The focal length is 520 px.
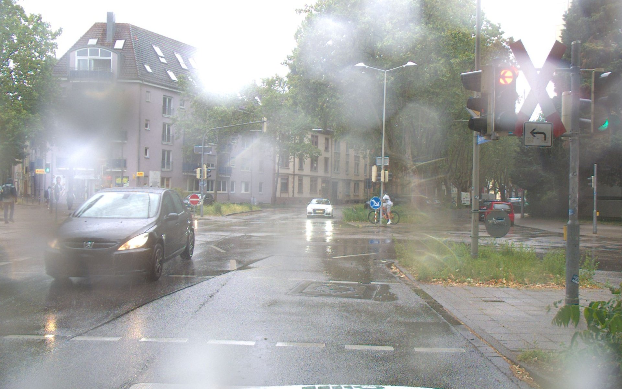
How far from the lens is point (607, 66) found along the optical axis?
6913 mm

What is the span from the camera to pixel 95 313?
822 cm

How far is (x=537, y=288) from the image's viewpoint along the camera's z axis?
877 centimetres

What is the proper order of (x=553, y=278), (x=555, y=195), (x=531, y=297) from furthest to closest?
(x=555, y=195) > (x=553, y=278) > (x=531, y=297)

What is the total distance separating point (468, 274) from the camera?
9.48m

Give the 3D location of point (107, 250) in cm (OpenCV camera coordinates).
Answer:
(-330, 90, 830)

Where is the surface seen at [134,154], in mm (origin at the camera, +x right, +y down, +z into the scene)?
(-18320, -3551, 52674)

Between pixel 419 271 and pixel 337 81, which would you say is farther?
pixel 337 81

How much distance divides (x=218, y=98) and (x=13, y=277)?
47020mm

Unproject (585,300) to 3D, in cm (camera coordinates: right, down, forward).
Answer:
(398, 154, 772)

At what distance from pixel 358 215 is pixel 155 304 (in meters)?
24.8

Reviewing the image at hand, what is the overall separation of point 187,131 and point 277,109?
15.4m

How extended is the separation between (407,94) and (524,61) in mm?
28282

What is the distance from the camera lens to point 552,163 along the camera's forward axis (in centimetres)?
4191

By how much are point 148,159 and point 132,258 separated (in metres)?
47.8

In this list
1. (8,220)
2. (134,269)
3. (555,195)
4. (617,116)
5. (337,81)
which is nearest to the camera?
(617,116)

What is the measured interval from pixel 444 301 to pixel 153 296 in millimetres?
4157

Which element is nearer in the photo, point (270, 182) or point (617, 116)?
point (617, 116)

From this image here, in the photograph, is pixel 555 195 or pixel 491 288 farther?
pixel 555 195

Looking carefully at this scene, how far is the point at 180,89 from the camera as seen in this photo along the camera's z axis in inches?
2249

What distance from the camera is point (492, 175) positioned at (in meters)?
7.25

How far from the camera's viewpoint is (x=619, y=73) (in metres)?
6.69

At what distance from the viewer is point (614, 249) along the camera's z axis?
22.1 ft
